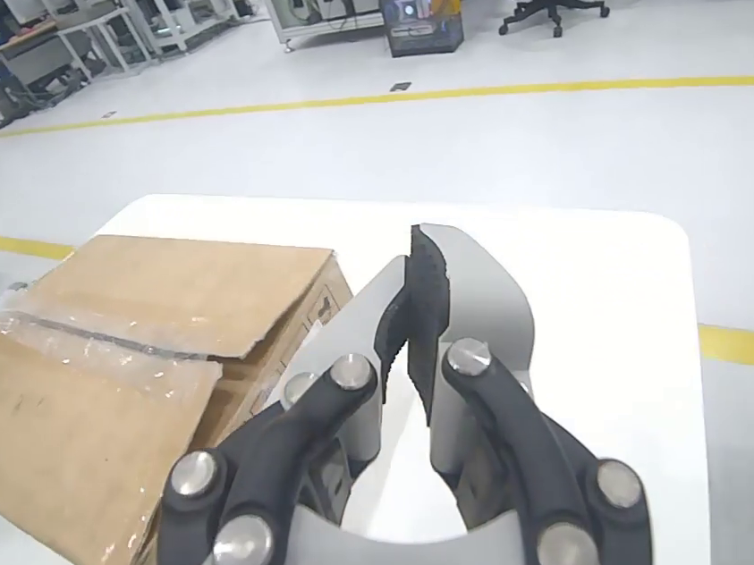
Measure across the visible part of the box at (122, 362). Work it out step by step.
Physical span ≈ 23.8 cm
Opposite edges: (15, 525), (202, 242)
Span in pixels = sqrt((202 - 15)^2 + (525 - 242)^2) = 339 px
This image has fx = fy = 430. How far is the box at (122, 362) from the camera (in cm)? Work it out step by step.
Depth = focal length * physical span / span in pixels = 430 * 23.8 / 339 = 30.2 cm
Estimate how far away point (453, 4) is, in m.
2.765
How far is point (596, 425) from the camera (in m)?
0.363
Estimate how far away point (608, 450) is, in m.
0.347
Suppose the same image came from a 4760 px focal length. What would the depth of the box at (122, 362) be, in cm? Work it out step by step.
Depth = focal length * physical span / span in pixels = 4760 * 23.8 / 339 = 334.2 cm
